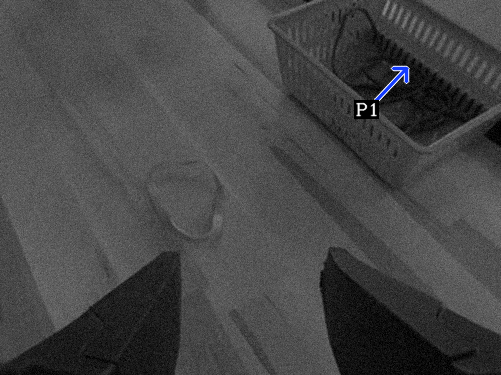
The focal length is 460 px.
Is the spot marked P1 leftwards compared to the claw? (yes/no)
no
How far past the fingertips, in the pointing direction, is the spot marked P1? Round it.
28 cm ahead.
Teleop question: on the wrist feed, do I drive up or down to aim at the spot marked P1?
Up from the camera's view.
